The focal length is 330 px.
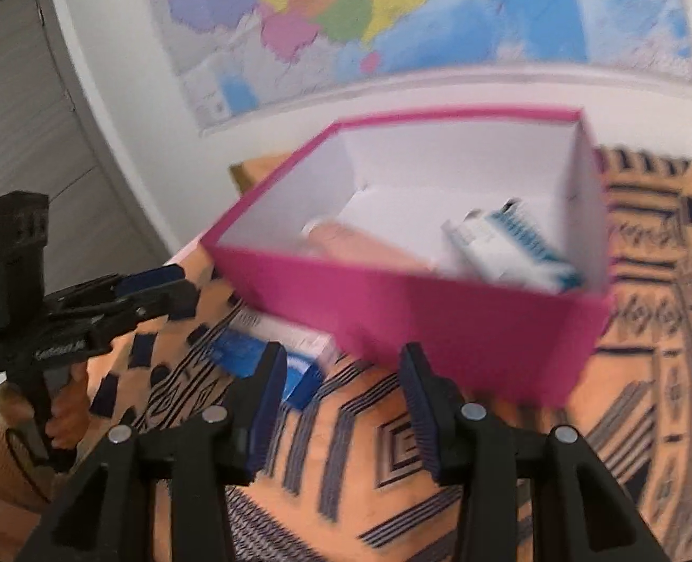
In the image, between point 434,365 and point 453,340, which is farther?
point 434,365

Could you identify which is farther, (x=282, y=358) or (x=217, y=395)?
(x=217, y=395)

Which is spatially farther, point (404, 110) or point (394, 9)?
point (404, 110)

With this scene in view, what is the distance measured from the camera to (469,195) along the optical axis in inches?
13.78

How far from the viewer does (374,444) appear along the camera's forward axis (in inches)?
7.56

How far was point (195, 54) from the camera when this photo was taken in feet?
1.636

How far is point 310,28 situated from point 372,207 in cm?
27.7

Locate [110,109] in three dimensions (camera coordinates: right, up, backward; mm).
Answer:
(-958, 686, -927)

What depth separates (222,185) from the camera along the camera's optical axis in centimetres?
79.0

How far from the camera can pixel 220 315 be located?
34.7 centimetres

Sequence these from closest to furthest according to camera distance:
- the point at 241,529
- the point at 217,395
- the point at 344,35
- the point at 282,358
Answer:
the point at 282,358
the point at 241,529
the point at 217,395
the point at 344,35

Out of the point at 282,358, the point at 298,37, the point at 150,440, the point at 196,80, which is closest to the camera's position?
the point at 150,440

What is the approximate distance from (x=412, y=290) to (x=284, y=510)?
161 mm

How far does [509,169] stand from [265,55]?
41.3 centimetres

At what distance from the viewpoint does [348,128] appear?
37.3cm

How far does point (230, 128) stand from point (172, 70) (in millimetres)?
241

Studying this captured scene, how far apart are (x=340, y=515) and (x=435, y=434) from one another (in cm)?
13.8

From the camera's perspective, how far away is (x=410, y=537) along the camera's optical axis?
138mm

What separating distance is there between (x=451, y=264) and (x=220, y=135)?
0.606 m

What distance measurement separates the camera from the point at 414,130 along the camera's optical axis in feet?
1.085

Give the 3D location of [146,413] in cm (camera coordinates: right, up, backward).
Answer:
(-19.7, -13.4, -26.1)

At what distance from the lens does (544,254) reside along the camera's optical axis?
20.1 centimetres

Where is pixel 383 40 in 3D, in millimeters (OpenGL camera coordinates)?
(48, 295, -321)
